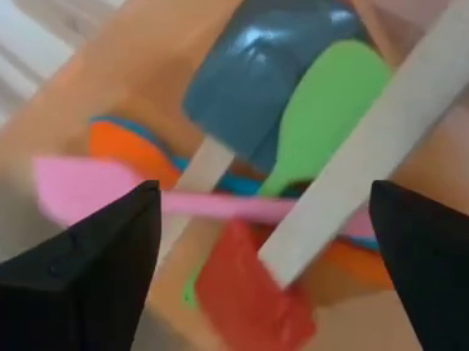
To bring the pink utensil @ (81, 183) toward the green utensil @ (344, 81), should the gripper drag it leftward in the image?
no
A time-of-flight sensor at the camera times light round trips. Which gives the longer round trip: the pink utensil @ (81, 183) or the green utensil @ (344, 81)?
the pink utensil
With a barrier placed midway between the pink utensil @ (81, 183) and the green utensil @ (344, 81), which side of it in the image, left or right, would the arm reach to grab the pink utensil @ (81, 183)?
left
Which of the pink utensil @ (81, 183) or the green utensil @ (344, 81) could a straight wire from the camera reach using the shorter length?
the green utensil
